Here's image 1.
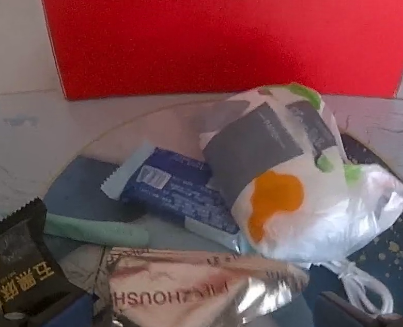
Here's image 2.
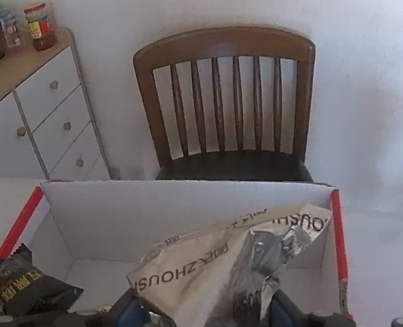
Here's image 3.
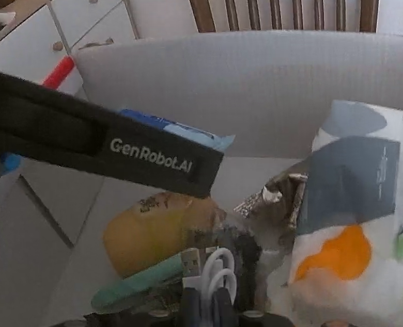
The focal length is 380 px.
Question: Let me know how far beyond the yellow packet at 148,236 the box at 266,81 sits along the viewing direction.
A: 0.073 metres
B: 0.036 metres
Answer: B

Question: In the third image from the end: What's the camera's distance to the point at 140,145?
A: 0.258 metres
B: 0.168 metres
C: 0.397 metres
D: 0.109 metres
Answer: A

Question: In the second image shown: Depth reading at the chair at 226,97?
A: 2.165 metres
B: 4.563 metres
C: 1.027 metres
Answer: C

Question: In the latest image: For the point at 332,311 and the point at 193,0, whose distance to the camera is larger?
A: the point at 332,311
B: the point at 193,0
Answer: B

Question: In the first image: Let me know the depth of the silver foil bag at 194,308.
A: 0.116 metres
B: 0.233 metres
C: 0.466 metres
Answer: A

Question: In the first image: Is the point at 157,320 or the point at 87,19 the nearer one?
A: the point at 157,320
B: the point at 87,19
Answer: A

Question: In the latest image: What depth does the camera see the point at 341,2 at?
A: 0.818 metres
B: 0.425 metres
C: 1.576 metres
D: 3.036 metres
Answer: A

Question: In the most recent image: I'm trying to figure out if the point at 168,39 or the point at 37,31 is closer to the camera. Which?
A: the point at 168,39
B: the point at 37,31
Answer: A

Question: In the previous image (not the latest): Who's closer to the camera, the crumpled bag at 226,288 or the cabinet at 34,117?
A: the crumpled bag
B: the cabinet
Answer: A

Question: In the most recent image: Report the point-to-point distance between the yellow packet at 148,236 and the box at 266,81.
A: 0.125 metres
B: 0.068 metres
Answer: A

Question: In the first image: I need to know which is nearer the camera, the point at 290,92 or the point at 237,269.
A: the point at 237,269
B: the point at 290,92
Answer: A

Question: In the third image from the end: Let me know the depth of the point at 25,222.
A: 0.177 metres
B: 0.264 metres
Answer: A

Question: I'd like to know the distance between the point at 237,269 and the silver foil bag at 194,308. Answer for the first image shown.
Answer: 0.022 metres

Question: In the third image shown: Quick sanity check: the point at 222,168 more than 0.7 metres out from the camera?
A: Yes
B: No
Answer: B

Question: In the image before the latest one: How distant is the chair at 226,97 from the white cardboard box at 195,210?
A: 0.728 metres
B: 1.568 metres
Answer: A

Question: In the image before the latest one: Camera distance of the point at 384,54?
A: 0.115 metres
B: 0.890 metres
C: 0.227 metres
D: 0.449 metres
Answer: B

